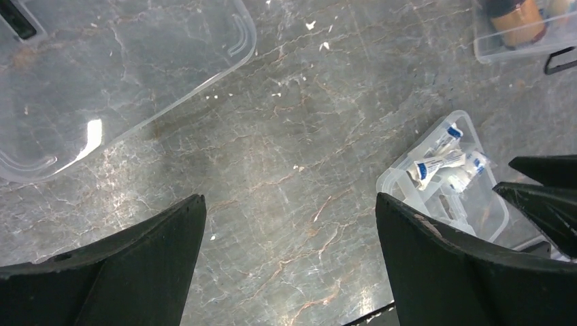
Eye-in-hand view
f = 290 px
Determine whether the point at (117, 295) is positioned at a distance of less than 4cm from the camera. No.
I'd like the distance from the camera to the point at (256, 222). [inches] 11.7in.
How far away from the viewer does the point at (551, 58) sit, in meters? 0.457m.
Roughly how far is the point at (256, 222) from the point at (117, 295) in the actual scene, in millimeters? 225mm.
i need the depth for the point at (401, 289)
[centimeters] 11.4cm.
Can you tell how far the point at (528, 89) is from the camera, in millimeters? 444mm.
